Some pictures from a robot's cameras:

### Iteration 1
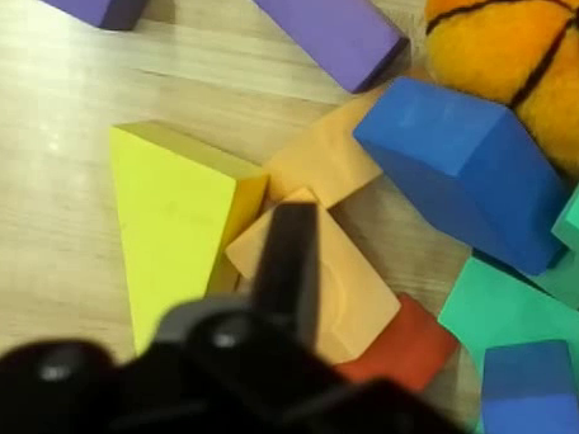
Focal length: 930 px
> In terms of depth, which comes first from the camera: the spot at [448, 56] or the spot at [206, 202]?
The spot at [448, 56].
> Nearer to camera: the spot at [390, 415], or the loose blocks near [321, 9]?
The spot at [390, 415].
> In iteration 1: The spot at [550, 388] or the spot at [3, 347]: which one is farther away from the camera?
The spot at [3, 347].

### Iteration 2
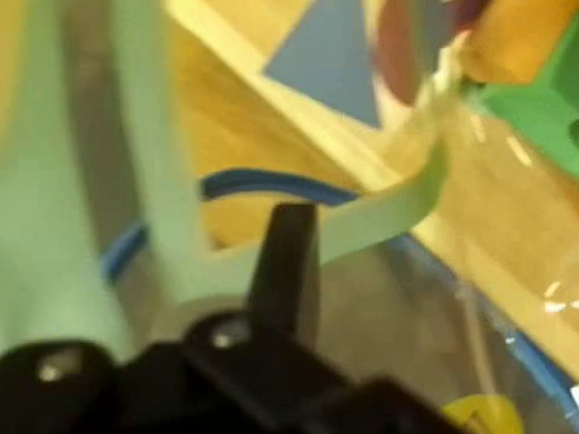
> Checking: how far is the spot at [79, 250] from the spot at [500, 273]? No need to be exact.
23 cm.
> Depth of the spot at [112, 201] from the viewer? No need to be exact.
21 cm.
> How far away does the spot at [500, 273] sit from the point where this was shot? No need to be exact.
39 cm.
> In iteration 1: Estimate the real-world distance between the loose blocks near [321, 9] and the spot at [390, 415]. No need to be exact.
36 cm.

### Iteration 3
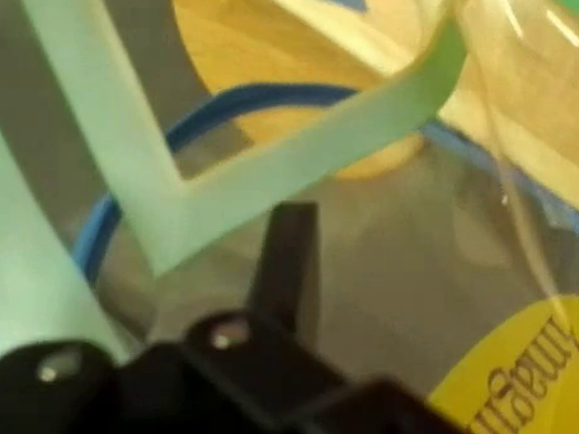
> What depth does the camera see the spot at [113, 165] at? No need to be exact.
18 cm.
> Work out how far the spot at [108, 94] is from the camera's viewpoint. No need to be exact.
18 cm.
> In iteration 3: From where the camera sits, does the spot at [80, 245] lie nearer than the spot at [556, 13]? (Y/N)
Y.
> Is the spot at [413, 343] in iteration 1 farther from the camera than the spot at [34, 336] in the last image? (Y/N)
Y.

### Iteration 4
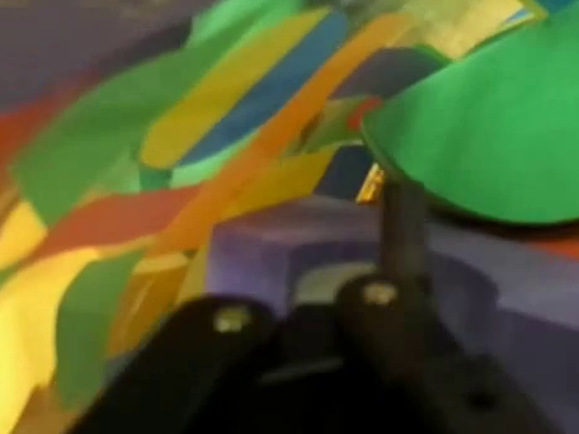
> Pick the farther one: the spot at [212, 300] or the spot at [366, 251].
The spot at [366, 251].
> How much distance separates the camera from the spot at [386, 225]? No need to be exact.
15 cm.
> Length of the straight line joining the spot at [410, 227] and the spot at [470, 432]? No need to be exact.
6 cm.
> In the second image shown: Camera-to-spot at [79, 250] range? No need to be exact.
21 cm.
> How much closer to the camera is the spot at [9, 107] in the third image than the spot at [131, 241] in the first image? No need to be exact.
30 cm.
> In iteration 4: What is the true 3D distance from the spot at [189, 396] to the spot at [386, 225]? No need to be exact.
5 cm.
